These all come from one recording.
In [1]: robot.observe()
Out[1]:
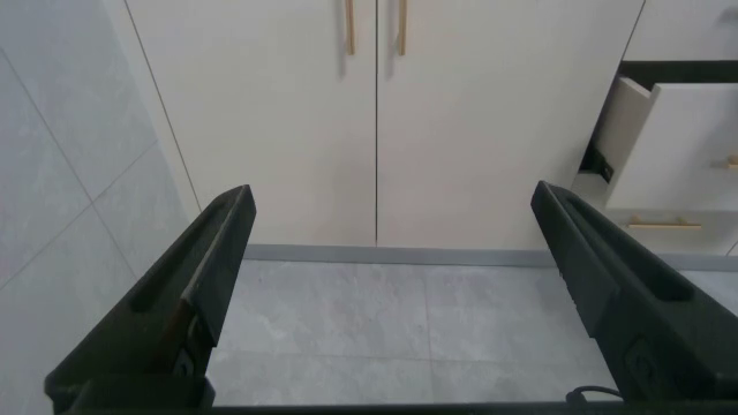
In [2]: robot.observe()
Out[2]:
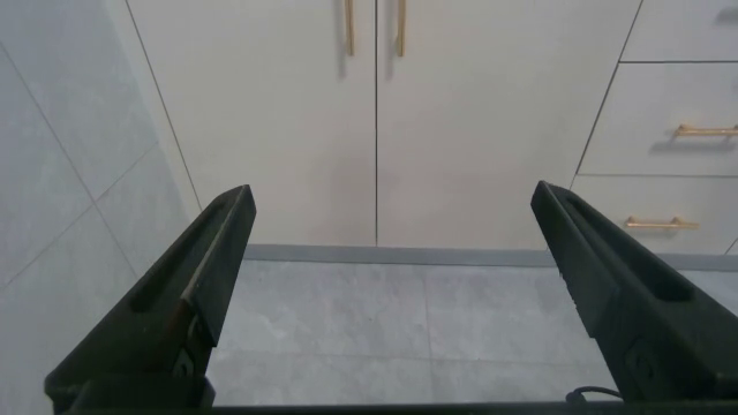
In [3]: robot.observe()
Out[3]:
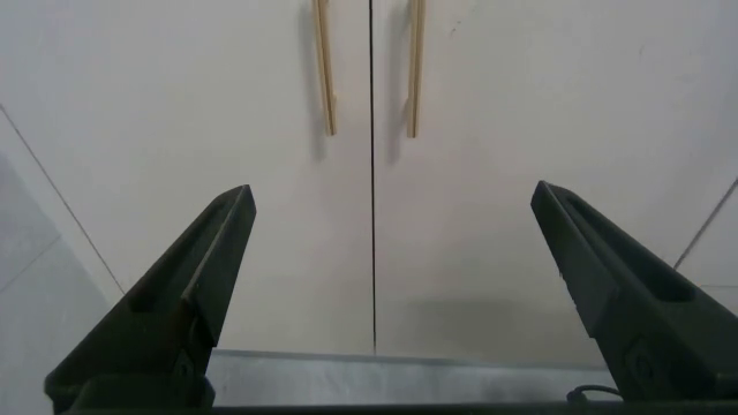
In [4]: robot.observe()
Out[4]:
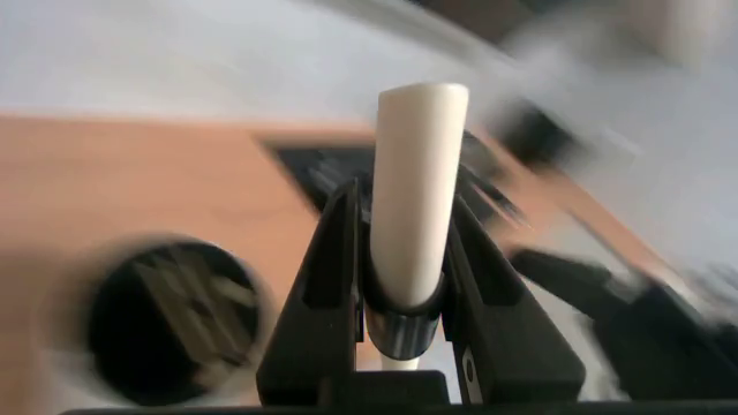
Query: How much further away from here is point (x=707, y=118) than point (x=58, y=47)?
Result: The additional distance from the camera to point (x=707, y=118), beyond point (x=58, y=47), is 512 mm.
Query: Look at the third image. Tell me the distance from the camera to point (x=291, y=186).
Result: The distance from the camera to point (x=291, y=186) is 448 mm.
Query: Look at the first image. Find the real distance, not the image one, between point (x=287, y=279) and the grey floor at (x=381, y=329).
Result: From point (x=287, y=279) to the grey floor at (x=381, y=329) it is 295 mm.
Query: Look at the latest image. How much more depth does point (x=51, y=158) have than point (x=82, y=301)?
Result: Compared with point (x=82, y=301), point (x=51, y=158) is farther from the lens by 278 mm.
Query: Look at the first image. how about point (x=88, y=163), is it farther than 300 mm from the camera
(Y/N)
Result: Y
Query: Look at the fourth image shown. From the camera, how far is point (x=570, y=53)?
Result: From the look of it, point (x=570, y=53) is 1181 mm from the camera.
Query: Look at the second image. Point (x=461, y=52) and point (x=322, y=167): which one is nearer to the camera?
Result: Weighing point (x=461, y=52) against point (x=322, y=167) for camera distance, the nearer is point (x=461, y=52).
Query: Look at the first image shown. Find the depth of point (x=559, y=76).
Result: The z-distance from the camera to point (x=559, y=76) is 658 mm.
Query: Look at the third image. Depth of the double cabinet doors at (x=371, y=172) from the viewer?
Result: The camera is separated from the double cabinet doors at (x=371, y=172) by 431 mm.
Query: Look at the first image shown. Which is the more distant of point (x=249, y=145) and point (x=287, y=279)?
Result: Of point (x=249, y=145) and point (x=287, y=279), the more distant from the viewpoint is point (x=287, y=279).
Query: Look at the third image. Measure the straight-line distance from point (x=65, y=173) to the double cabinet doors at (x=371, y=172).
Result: Straight-line distance, point (x=65, y=173) to the double cabinet doors at (x=371, y=172): 371 mm.
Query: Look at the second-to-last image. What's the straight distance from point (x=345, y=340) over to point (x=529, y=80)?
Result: The straight-line distance between point (x=345, y=340) and point (x=529, y=80) is 509 mm.
